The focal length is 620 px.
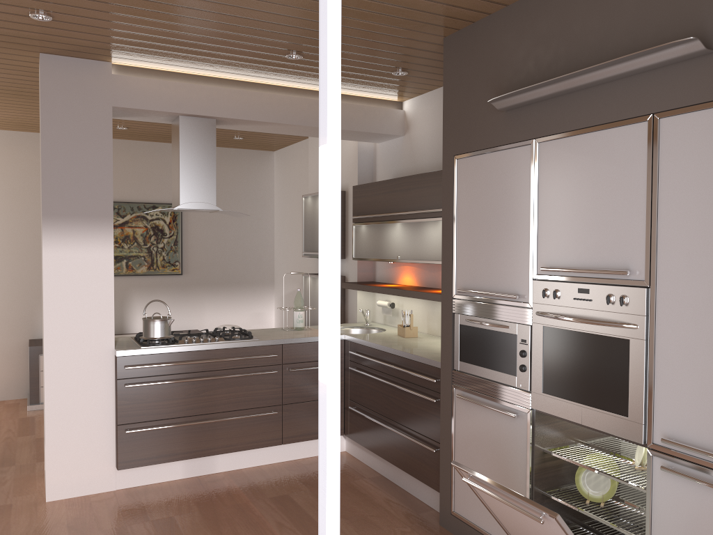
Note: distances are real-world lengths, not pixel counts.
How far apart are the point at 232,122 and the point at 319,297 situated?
12.3ft

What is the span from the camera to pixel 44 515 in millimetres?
3566

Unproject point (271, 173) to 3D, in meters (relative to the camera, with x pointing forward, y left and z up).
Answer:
(7.44, 1.02, 1.14)

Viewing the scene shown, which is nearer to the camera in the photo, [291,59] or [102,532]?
[102,532]

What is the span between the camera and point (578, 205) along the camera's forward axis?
8.44 ft

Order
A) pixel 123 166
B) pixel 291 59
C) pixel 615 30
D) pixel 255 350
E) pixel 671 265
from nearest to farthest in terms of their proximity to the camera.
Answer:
1. pixel 671 265
2. pixel 615 30
3. pixel 291 59
4. pixel 255 350
5. pixel 123 166

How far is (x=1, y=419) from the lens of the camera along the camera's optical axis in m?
5.52

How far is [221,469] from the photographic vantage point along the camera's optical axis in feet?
14.0

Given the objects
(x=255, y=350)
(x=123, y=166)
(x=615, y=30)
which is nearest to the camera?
(x=615, y=30)

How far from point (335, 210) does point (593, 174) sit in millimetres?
1976

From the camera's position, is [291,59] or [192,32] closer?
[192,32]

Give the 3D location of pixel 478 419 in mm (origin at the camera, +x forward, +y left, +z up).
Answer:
(3169, -624, -777)

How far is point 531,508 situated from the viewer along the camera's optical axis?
225cm

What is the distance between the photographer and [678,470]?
2.19 m

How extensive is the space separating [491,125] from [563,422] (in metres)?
1.47

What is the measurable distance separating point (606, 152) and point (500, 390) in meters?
1.23

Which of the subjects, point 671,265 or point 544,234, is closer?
point 671,265

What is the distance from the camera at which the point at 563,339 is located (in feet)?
8.66

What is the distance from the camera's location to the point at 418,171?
4686mm

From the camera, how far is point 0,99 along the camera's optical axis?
4.85 metres

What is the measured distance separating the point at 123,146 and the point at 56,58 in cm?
303

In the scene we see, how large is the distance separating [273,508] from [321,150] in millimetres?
3294

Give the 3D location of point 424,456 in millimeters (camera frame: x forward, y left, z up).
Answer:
(3666, -403, -1122)
